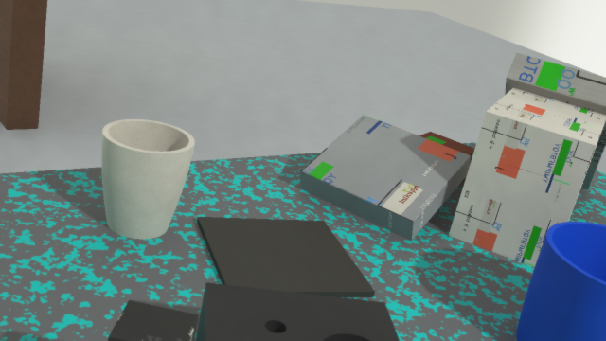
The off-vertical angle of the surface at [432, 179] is 68°.
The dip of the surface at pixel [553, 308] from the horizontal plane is 89°.
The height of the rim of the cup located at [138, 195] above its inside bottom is 52 mm.
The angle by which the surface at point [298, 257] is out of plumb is 90°.
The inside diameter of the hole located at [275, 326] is 9 mm.
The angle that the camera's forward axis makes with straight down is 69°.
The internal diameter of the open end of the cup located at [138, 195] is 44 mm.
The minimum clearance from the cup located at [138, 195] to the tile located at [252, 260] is 17 mm.
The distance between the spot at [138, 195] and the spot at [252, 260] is 71 mm.
